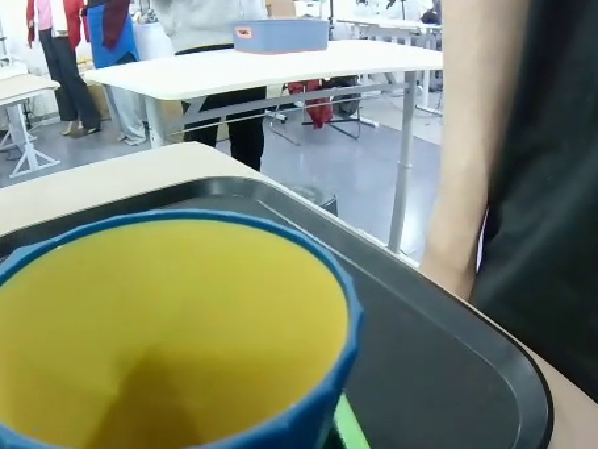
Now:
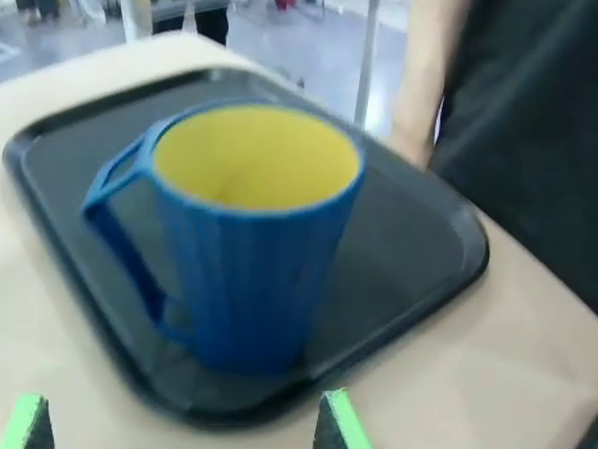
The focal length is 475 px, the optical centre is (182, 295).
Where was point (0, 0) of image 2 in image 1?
[44, 108]
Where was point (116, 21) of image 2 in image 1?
[149, 135]
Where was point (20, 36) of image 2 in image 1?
[61, 146]
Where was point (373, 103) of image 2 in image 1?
[409, 225]
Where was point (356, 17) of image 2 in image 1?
[392, 132]
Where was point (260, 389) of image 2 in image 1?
out of view
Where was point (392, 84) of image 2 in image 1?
[428, 202]
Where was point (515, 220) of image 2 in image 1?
[580, 365]
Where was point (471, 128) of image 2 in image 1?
[524, 248]
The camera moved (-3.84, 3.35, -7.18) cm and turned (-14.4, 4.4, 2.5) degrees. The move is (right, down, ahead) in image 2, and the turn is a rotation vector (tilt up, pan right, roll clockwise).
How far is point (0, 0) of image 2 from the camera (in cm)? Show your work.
Match in image 1: (44, 108)
Lens distortion: too large to triangulate
Depth by eye ≈ 348.2 cm
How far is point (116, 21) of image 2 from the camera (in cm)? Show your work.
Match in image 1: (149, 135)
Lens distortion: too large to triangulate
Depth by eye ≈ 310.7 cm
